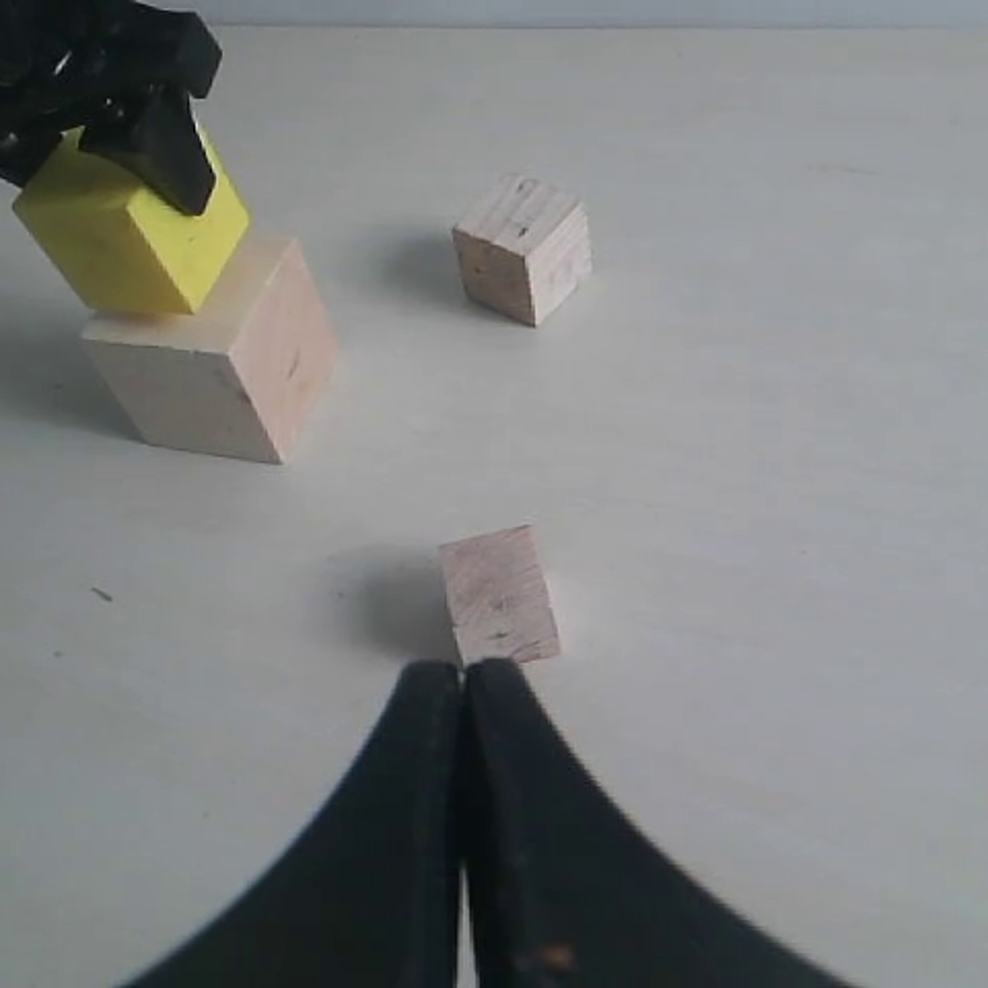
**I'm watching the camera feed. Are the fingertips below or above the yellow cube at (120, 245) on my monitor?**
below

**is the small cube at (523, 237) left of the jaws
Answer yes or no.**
no

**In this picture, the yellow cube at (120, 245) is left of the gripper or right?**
left

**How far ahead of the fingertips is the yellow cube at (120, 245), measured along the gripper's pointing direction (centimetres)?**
31.9

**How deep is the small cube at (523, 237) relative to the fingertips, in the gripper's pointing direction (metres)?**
0.402

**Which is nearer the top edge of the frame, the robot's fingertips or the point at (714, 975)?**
the robot's fingertips

